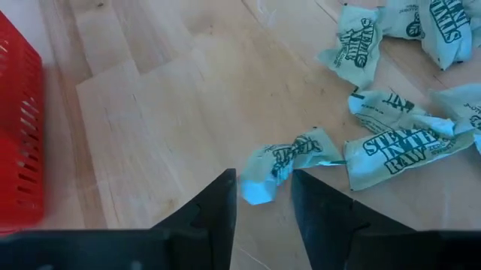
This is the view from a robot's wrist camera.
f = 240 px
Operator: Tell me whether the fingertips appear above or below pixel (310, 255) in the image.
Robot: above
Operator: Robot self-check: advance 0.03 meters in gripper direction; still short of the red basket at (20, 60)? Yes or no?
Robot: yes
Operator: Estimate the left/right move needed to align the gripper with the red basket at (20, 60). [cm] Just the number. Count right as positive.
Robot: -15.1
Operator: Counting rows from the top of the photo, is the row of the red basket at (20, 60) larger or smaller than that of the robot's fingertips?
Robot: smaller
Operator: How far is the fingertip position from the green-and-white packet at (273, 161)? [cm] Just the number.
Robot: 0.9
